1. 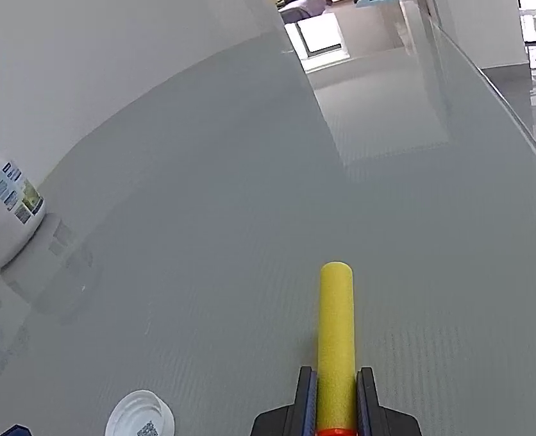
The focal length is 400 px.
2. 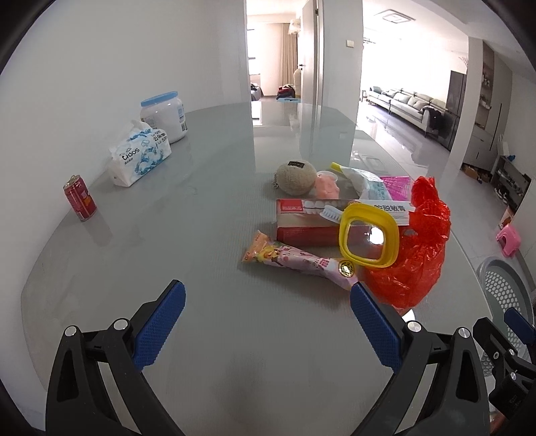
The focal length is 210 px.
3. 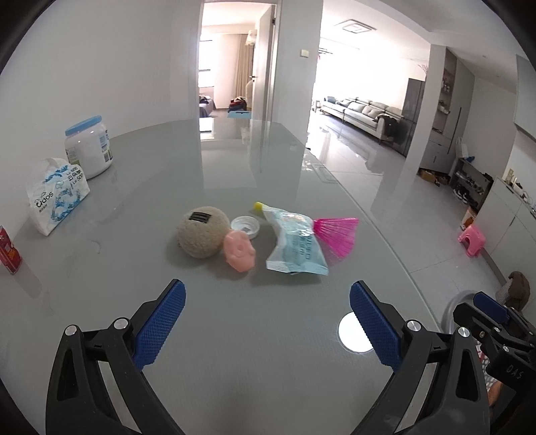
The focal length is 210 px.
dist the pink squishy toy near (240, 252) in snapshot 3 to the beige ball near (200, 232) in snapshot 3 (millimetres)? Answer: I'd say 53 millimeters.
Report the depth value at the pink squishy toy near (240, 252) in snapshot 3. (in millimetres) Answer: Depth: 226 millimeters.
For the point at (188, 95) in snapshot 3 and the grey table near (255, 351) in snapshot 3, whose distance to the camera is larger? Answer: I think the point at (188, 95) in snapshot 3.
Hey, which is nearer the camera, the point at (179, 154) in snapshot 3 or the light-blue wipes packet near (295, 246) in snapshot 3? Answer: Closer: the light-blue wipes packet near (295, 246) in snapshot 3
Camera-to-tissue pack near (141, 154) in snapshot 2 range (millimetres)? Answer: About 383 millimeters.
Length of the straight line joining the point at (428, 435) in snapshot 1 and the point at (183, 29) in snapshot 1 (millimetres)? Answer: 1961 millimeters
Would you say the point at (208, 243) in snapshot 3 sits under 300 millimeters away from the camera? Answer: Yes.
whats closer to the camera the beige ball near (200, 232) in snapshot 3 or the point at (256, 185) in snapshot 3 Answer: The beige ball near (200, 232) in snapshot 3 sits closer.
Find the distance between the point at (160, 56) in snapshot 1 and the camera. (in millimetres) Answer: Roughly 1575 millimeters.
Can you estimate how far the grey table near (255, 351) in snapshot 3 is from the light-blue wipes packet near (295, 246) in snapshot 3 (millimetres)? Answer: About 124 millimeters, straight-line.
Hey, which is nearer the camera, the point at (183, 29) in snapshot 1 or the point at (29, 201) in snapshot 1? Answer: The point at (29, 201) in snapshot 1 is nearer.
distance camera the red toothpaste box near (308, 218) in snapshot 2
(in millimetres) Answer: 238 millimeters from the camera.
